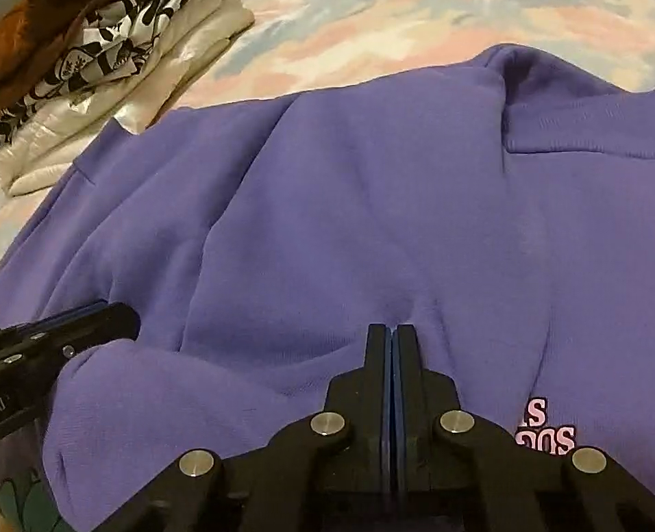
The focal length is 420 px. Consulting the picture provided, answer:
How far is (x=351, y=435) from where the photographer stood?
8.8 centimetres

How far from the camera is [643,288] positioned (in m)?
0.151

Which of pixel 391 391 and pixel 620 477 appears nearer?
pixel 620 477

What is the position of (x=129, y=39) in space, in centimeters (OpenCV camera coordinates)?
(-22.6, -23.9, 37.7)

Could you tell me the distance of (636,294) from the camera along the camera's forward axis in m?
0.151

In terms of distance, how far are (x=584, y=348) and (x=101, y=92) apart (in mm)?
480

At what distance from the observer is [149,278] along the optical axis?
22.2 cm

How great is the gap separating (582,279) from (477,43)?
255mm

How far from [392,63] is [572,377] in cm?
29.6

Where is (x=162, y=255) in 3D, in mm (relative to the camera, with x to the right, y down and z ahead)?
(-94, -5, 226)

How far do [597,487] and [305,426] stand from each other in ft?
0.207

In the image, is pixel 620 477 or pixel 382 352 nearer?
pixel 620 477

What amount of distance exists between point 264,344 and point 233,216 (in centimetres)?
7.5

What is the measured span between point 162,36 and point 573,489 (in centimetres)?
53.8

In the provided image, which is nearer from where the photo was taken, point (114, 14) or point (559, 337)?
point (559, 337)

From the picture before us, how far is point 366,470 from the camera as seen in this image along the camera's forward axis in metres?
0.080

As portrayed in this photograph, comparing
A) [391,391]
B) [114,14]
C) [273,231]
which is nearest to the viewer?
[391,391]

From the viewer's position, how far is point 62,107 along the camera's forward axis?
38.2 cm

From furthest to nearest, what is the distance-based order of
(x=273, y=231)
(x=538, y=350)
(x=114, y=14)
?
(x=114, y=14)
(x=273, y=231)
(x=538, y=350)

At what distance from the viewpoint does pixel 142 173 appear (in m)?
0.282

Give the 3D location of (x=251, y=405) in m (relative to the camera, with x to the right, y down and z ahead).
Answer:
(-0.028, 0.049, 0.142)

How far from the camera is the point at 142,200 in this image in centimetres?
25.5

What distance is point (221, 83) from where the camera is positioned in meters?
0.426
